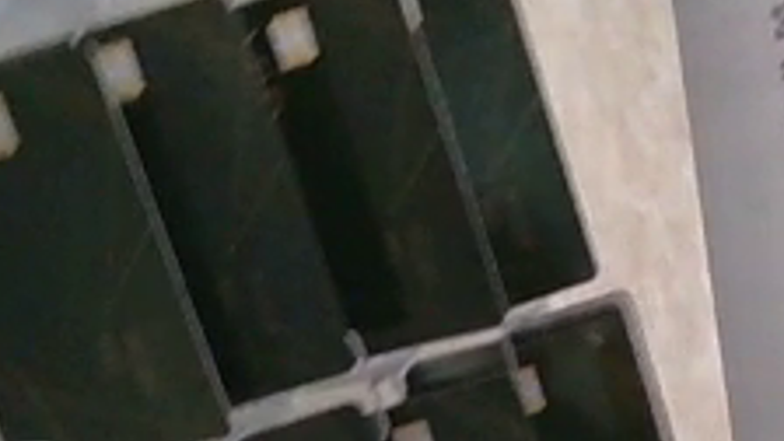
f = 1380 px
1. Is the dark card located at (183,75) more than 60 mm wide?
no
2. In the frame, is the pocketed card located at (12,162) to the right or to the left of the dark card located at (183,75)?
left
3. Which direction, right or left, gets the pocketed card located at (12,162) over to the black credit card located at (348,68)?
right
